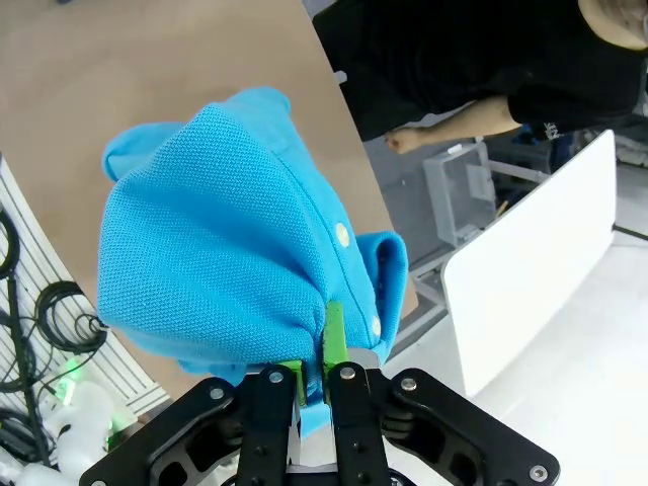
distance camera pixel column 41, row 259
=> 61.4 cm from the camera.
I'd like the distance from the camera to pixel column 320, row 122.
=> I'd say 65.9 cm.
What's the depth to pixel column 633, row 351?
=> Looks like 140.8 cm.
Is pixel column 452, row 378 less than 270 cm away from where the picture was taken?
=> yes
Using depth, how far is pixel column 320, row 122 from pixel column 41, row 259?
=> I'd say 65.2 cm.
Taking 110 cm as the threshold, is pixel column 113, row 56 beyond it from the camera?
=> no
